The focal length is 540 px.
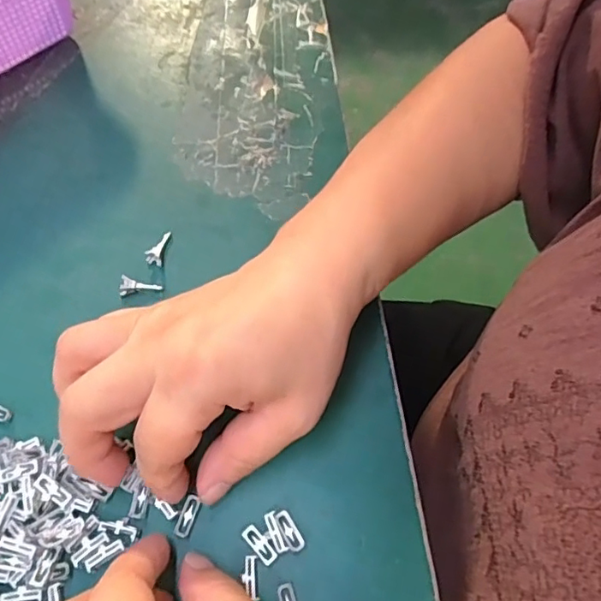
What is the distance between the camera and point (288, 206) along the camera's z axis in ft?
0.988

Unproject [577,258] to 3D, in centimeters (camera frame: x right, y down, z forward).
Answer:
(11.1, -1.7, 21.6)

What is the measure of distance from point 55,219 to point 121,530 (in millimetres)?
170

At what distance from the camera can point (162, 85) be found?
34.4cm

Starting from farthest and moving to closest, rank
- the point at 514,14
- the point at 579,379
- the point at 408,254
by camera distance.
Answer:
the point at 514,14
the point at 408,254
the point at 579,379

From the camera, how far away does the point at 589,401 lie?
193 millimetres

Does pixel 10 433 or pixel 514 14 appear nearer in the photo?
pixel 10 433

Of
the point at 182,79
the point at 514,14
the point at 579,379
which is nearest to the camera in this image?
the point at 579,379

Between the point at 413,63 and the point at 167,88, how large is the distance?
1.184 meters

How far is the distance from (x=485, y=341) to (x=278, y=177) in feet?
0.479

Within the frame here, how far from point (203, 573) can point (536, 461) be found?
0.132 metres

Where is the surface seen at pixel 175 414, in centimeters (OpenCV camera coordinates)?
(-4.4, 4.0, 19.0)

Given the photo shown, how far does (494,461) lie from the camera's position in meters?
0.223

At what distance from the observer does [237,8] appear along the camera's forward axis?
369 mm

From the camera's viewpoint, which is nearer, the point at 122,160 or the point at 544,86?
the point at 544,86

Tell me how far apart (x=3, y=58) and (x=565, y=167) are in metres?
0.339

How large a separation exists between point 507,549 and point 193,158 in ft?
0.831

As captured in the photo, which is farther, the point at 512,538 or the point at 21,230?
the point at 21,230

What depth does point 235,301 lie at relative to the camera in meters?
0.207

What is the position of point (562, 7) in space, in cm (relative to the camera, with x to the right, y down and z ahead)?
(12.0, -13.4, 24.7)

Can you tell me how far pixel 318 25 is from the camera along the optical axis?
1.198ft

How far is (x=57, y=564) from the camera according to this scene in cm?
22.0

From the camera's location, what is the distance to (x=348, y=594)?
0.215m
